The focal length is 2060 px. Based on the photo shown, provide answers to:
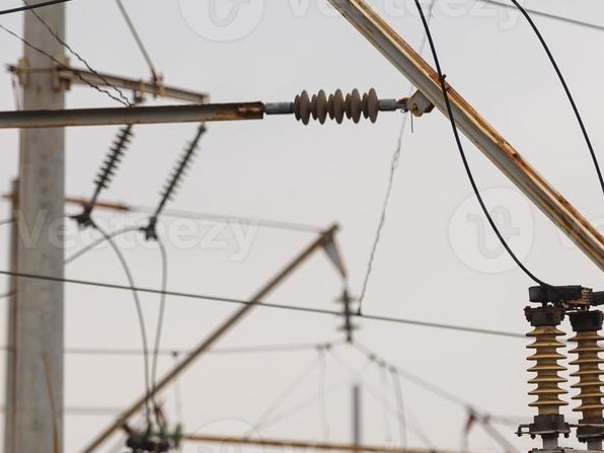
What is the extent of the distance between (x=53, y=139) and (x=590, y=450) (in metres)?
7.36

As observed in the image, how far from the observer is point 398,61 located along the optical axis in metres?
10.8

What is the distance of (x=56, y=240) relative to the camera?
1649 centimetres

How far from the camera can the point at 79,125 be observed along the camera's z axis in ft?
32.5

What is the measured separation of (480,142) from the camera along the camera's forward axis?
425 inches

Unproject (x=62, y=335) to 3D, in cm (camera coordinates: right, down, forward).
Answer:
(-192, 88, 1648)

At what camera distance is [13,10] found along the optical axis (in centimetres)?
1065

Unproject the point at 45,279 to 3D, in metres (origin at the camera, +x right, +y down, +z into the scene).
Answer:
(-1.95, 0.40, 15.61)

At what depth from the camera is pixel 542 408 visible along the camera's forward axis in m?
10.3

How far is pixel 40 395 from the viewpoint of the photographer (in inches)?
643

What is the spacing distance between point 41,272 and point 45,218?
45cm

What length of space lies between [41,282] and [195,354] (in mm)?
2314

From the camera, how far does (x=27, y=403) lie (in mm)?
16327

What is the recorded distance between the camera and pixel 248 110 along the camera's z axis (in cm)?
1024

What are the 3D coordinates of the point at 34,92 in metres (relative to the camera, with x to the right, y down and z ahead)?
(-2.11, -1.06, 16.32)

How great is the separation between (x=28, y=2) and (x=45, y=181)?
143 centimetres
